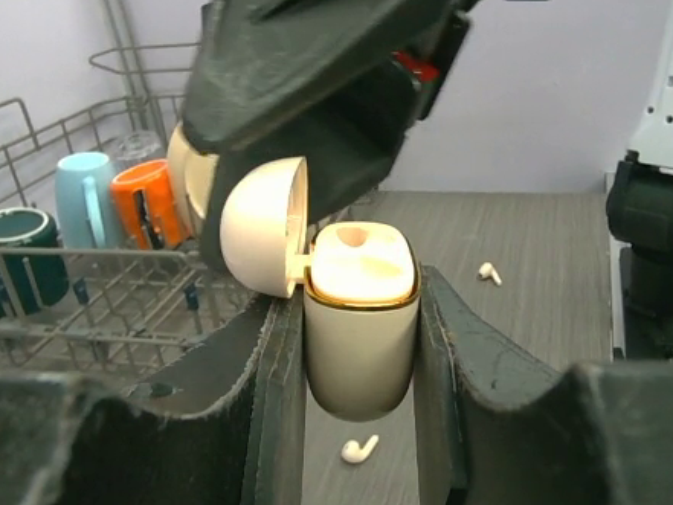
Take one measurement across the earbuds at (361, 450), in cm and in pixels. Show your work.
Physical span ≈ 2.7 cm
Edge pixels: (340, 455), (376, 447)
Span in the image = √((376 − 340)² + (455 − 447)²) = 37 px
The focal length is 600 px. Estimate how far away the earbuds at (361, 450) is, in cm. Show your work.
Depth = focal length × physical span ÷ span in the image = 600 × 2.7 ÷ 37 = 43.8 cm
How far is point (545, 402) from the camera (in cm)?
4.0
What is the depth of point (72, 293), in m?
0.66
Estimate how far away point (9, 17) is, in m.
0.76
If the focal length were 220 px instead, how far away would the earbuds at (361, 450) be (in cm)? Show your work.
Depth = focal length × physical span ÷ span in the image = 220 × 2.7 ÷ 37 = 16.1 cm
